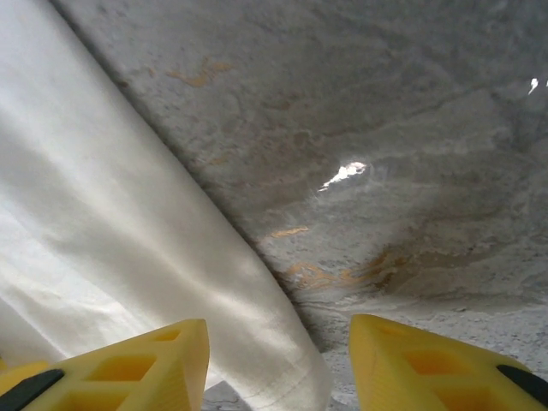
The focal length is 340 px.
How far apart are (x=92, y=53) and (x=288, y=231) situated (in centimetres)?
6.7

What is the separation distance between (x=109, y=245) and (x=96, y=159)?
0.098 feet

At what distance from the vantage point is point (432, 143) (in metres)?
0.07

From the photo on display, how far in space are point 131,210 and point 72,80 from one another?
37 mm

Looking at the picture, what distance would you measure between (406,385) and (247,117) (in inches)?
2.46

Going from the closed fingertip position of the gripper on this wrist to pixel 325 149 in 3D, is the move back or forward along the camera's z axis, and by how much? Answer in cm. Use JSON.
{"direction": "back", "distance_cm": 1.8}

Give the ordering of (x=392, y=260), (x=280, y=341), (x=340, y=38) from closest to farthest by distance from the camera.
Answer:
(x=340, y=38)
(x=392, y=260)
(x=280, y=341)

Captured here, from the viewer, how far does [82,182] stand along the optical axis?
3.90 inches

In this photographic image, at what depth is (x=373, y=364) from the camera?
7.3 centimetres

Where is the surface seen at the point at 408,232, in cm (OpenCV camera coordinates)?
(3.3, 0.7, 8.2)

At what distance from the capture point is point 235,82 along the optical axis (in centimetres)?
7.3

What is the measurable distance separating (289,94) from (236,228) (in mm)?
45

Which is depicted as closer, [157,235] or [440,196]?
[440,196]

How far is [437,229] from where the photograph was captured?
0.08 metres

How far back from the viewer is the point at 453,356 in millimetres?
68

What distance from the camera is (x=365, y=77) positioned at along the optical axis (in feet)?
0.21

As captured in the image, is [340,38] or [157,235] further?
[157,235]

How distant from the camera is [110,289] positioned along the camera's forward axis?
4.45 inches

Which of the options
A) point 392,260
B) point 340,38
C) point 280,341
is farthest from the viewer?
point 280,341

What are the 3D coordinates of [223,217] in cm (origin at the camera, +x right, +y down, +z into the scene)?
(-1.5, 0.4, 9.9)

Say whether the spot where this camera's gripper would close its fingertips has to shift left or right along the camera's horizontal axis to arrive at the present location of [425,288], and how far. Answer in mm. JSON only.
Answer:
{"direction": "right", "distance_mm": 41}

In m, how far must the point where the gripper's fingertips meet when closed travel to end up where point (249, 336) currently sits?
0.03

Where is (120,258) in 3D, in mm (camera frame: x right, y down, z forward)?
(-51, 17, 109)

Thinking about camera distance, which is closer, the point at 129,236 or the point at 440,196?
the point at 440,196

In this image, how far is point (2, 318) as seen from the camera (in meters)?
0.19

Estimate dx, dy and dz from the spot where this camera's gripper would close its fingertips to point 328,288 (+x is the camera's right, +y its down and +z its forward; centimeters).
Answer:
(1.6, -1.0, 1.1)
